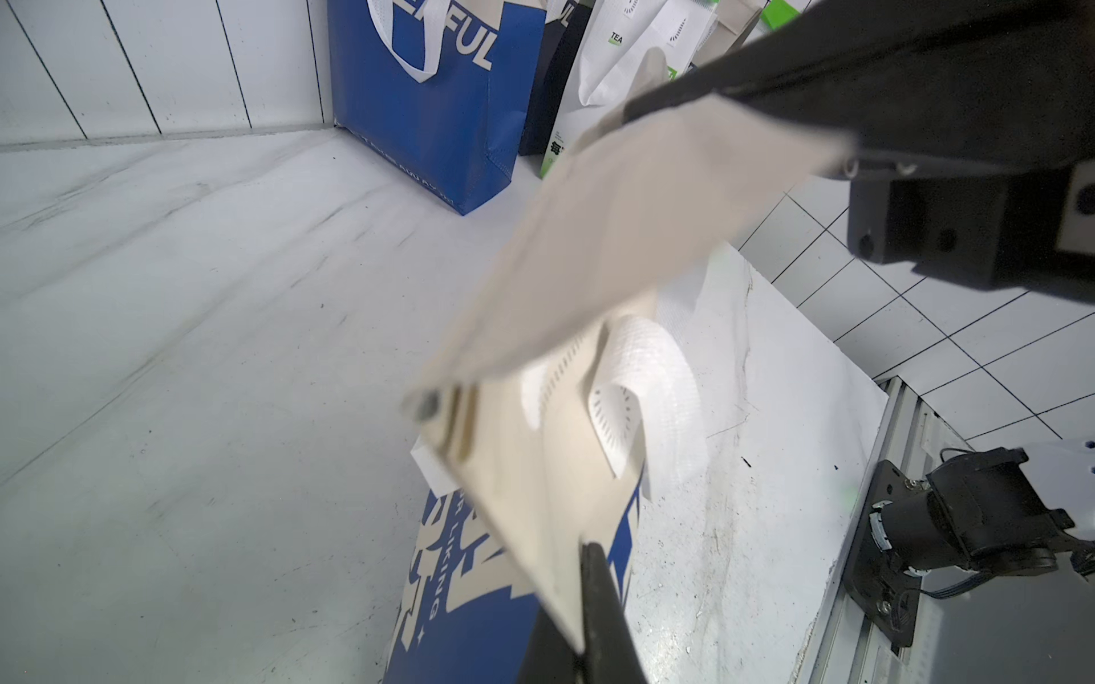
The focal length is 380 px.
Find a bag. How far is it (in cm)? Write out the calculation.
Position in the image: (439, 117)
Opposite edges: (334, 106), (526, 106)
Span in pixels = 526 - 334 = 192 px
Real span ≈ 21.6 cm
Depth = focal length × real span / span in pixels = 380 × 21.6 / 192 = 42.8 cm
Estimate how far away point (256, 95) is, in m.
0.388
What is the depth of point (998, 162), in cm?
6.8
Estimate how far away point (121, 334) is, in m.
0.243
